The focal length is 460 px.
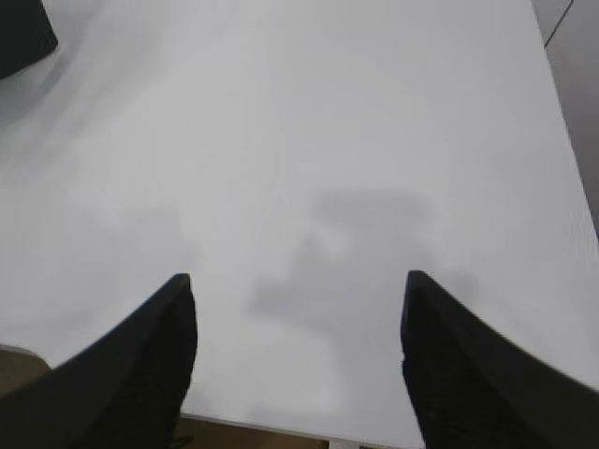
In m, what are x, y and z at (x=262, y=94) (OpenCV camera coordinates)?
(-0.042, -0.122, 0.494)

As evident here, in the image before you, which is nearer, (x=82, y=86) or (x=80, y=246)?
(x=80, y=246)

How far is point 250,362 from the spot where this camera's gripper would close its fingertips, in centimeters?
23.6

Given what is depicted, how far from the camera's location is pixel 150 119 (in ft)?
1.510

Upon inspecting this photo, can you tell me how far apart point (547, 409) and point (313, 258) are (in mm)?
325

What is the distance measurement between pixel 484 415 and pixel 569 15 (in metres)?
0.705

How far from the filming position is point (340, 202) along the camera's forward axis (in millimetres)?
422

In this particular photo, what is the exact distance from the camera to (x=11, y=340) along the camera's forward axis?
1.091 ft

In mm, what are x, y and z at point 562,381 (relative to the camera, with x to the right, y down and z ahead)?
(41, 27, 73)

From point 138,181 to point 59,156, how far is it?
0.079 meters

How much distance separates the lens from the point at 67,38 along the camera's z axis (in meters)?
0.516

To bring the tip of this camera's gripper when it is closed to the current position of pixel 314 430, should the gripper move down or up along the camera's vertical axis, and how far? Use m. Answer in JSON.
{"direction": "down", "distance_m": 0.127}

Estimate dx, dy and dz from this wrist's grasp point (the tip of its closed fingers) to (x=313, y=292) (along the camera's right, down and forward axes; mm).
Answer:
(10, 43, 250)

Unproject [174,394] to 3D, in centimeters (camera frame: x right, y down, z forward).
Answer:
(-2.8, 4.2, 10.3)

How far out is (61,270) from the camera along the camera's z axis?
14.35 inches

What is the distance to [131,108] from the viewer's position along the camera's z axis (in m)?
0.466

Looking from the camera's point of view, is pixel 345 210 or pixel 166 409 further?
pixel 345 210

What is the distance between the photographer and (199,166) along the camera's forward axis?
0.432 m

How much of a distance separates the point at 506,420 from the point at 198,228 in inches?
13.80

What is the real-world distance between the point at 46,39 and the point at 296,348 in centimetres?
41.1

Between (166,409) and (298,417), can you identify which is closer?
(166,409)

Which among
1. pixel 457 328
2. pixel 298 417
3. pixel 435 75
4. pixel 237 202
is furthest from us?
pixel 435 75

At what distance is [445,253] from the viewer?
1.312 feet

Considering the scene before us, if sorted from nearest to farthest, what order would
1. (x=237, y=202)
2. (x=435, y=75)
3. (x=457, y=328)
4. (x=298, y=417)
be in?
1. (x=457, y=328)
2. (x=298, y=417)
3. (x=237, y=202)
4. (x=435, y=75)

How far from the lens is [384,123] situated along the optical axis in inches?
18.99

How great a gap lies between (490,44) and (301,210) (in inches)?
13.53

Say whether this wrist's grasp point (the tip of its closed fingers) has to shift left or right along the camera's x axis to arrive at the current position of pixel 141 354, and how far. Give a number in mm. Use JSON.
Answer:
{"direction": "left", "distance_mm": 28}
